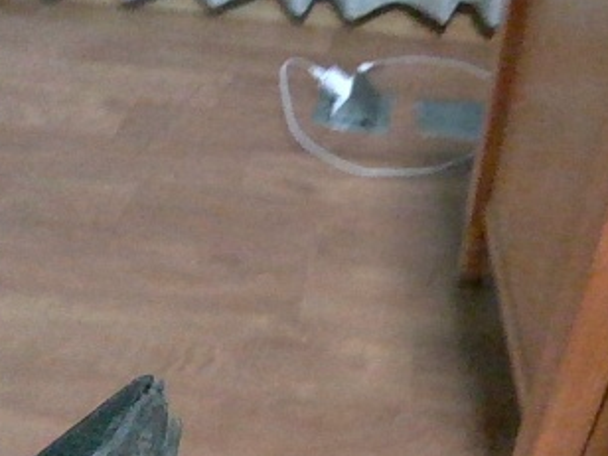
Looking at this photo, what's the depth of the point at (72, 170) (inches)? 44 inches
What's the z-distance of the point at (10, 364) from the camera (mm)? 853 millimeters
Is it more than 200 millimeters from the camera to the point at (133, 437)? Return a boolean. false
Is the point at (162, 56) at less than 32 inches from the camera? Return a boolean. false
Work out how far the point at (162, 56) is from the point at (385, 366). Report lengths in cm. 78 centimeters
